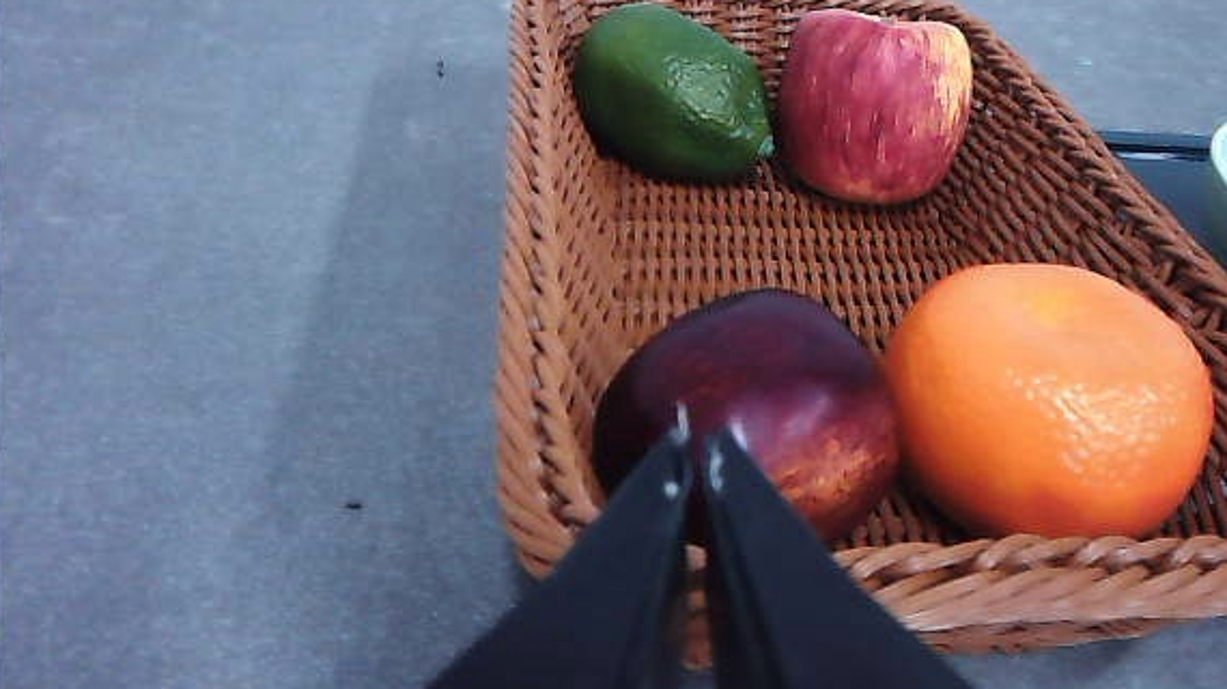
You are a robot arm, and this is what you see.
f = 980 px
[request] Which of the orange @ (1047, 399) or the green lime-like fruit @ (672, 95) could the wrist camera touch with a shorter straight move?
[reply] The orange
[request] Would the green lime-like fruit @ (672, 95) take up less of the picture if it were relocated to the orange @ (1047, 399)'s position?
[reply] No
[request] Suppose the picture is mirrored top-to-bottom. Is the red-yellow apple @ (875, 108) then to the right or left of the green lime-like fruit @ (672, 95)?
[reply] Right
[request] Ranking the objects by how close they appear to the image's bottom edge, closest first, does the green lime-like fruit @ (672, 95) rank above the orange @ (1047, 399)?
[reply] No
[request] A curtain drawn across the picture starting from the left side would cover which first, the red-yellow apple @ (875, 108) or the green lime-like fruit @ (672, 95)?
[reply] The green lime-like fruit
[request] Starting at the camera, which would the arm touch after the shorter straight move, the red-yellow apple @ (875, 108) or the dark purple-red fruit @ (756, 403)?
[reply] The dark purple-red fruit
